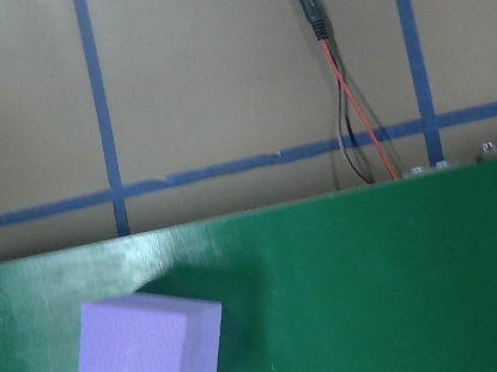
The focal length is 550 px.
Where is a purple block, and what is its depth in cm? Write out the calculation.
Pixel: (147, 345)
Edge pixels: (80, 356), (216, 368)
Apparent span = √((216 − 80)² + (368 − 356)²) = 137 px
Real span ≈ 7.6 cm
Distance = focal length × real span / apparent span = 550 × 7.6 / 137 = 30.5 cm
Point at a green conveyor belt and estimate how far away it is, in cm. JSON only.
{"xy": [480, 299], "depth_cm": 30.7}
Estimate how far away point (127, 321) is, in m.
0.293
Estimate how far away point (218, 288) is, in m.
0.334
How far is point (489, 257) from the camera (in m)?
0.306
